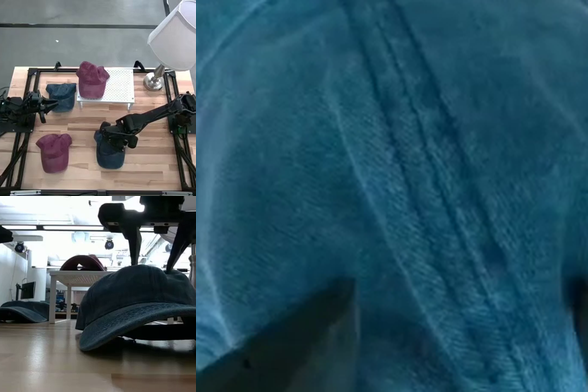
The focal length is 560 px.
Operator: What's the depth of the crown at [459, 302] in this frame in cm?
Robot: It's roughly 9.7 centimeters from the lens.
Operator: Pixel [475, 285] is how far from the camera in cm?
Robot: 9.7 centimeters from the camera.
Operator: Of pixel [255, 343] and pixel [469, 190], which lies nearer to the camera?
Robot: Pixel [255, 343], I think.
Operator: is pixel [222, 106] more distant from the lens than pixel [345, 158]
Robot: Yes
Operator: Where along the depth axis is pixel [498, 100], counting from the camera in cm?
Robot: 10.6 centimeters, roughly.
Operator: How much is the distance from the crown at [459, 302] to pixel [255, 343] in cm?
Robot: It's about 3.6 centimeters.
